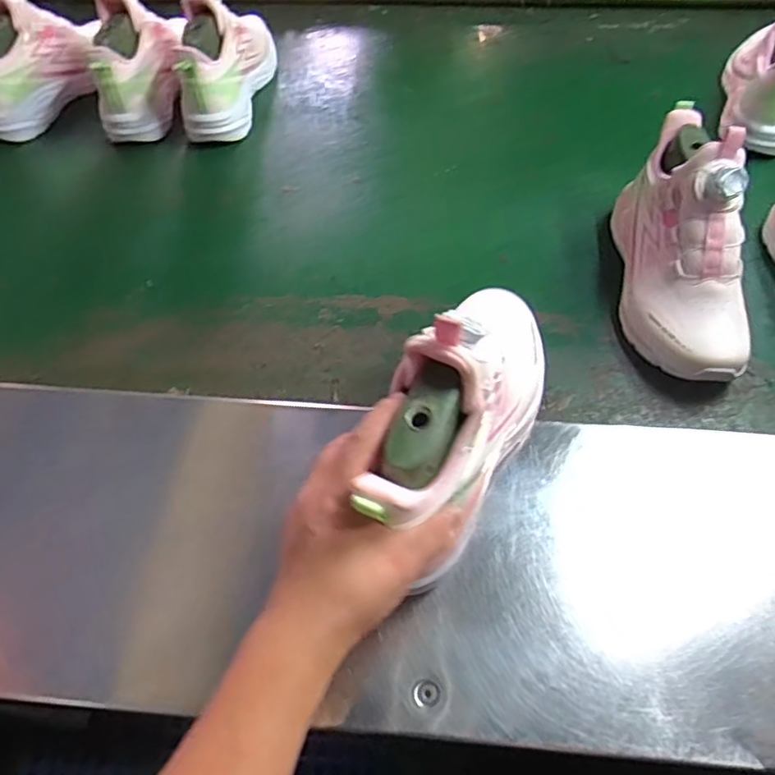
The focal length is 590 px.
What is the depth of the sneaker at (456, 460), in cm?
41.1
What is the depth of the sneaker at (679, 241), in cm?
55.1
